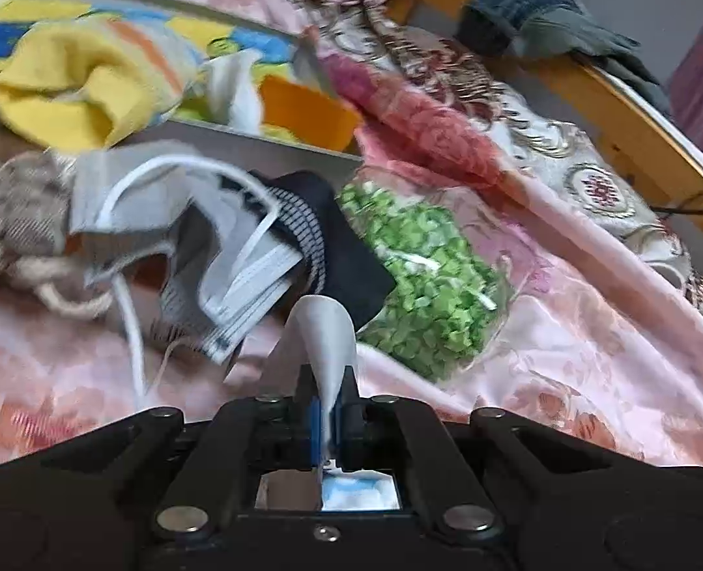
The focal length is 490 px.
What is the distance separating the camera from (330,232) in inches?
8.95

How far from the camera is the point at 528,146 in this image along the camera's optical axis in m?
0.477

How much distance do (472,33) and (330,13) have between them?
185 millimetres

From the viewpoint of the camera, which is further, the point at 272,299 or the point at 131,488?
the point at 272,299

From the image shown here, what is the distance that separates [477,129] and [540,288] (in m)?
0.165

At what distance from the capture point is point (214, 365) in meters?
0.212

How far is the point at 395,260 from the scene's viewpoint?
278 millimetres

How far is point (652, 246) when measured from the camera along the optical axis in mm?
450

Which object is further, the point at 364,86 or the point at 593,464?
the point at 364,86

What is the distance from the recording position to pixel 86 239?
0.146m

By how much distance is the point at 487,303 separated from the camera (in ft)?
0.936

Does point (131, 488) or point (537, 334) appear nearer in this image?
point (131, 488)

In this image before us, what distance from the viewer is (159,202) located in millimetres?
152

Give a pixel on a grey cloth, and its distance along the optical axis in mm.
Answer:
(324, 333), 132 mm

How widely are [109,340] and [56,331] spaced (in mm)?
24

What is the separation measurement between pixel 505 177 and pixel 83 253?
1.180 feet

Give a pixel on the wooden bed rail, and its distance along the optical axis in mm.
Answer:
[666,164], 489 mm

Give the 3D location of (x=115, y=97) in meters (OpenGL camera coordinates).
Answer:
(-0.128, 0.102, -0.231)

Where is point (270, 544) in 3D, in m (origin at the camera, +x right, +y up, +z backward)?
(-0.010, -0.034, -0.057)

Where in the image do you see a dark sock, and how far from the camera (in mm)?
[340,241], 233 mm
